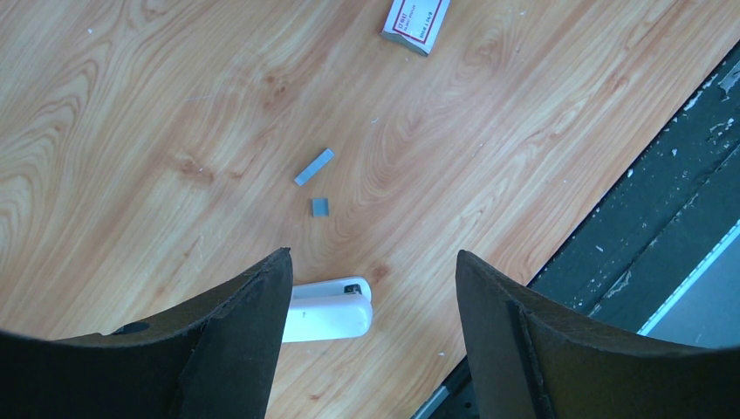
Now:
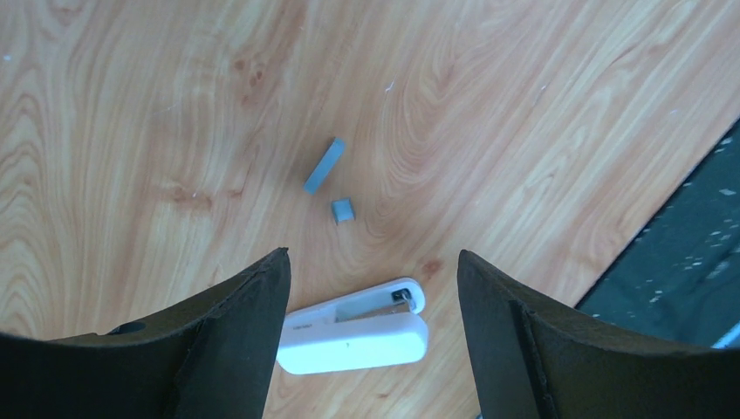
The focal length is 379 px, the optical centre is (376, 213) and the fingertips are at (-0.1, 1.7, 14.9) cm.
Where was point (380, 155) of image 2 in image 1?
[358, 169]
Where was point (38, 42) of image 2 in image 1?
[121, 26]
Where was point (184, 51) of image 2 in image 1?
[231, 60]
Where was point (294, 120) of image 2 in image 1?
[299, 128]
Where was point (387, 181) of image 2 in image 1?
[359, 190]
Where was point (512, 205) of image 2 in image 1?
[450, 229]
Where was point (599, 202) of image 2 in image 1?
[513, 239]
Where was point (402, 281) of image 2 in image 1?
[355, 278]
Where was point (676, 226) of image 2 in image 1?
[566, 270]
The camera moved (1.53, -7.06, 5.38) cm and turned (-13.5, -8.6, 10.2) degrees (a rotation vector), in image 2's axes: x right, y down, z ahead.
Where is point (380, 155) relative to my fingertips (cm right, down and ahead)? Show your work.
Match in image 1: (358, 169)
Lens distortion: small
Without the rotation = (358, 169) rotated by (13.5, 8.6, -10.2) degrees = (399, 73)
Disparity in y = 73 - 155 = -82 px
Pixels from centre = 73 - 213 = -140 px
Depth = (focal length × move down - pixels from centre × move ahead) / disparity = (379 × (-7.06) - (-140) × 5.38) / (-82) = (-2675.74 - (-753.2)) / (-82) = -1922.54 / (-82) = 23.4 cm
Right of the camera = (x - centre x) × depth / focal length = (380 - 376) × 23.4 / 379 = 0.2 cm
Down from the camera = (y - centre y) × depth / focal length = (155 - 213) × 23.4 / 379 = -3.6 cm
From the fingertips = (right, down, depth) - fingertips = (0.2, -3.6, 23.4) - (-0.1, 1.7, 14.9) = (0.3, -5.3, 8.5) cm
Between the fingers? no
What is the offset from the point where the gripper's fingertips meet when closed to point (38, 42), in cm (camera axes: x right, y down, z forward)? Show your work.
Match in image 1: (121, 26)
Lens distortion: small
Without the rotation = (121, 26) rotated by (13.5, 8.6, -10.2) degrees = (132, -26)
Disparity in x = 132 - 38 = 94 px
Pixels from centre = 132 - 376 = -244 px
Depth = (focal length × move right - pixels from centre × move ahead) / disparity = (379 × 1.53 - (-244) × 5.38) / 94 = (579.87 - (-1312.72)) / 94 = 1892.59 / 94 = 20.1 cm
Right of the camera ≈ -18.2 cm
Down from the camera ≈ -9.2 cm
From the fingertips = (right, down, depth) - fingertips = (-18.2, -9.2, 20.1) - (-0.1, 1.7, 14.9) = (-18.1, -10.9, 5.2) cm
Between the fingers? no
